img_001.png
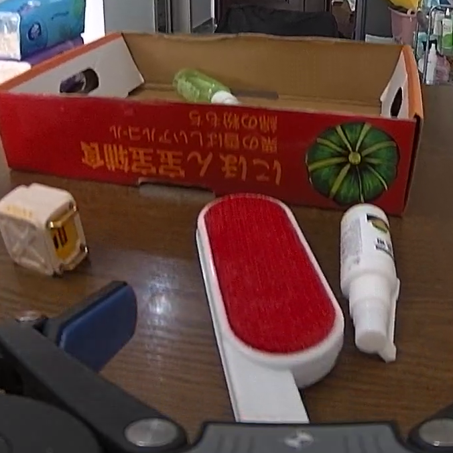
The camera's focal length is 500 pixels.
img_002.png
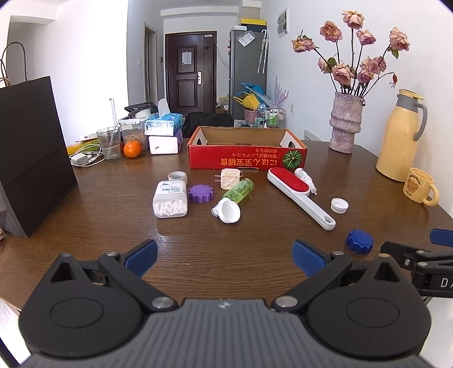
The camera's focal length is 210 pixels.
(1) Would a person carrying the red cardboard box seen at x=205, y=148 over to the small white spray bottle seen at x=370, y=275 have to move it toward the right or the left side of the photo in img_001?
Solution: right
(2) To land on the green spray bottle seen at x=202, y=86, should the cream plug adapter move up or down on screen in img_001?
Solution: up
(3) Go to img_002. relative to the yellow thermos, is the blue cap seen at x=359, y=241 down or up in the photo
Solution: down
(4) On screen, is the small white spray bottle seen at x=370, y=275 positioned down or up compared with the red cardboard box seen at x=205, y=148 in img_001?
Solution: down
